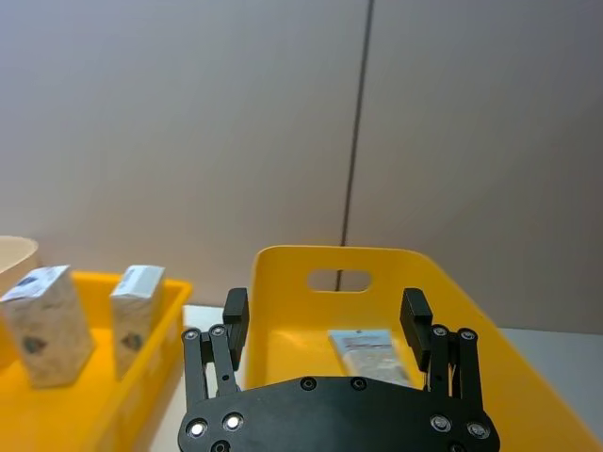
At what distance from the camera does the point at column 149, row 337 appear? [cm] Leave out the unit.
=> 35.0
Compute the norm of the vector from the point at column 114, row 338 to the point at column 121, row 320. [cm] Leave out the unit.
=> 2.2
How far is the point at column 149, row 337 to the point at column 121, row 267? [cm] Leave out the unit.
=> 18.4
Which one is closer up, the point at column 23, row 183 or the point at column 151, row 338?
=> point at column 151, row 338
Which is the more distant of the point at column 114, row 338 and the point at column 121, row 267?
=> point at column 121, row 267
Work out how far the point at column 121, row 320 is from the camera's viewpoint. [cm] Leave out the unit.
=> 34.0
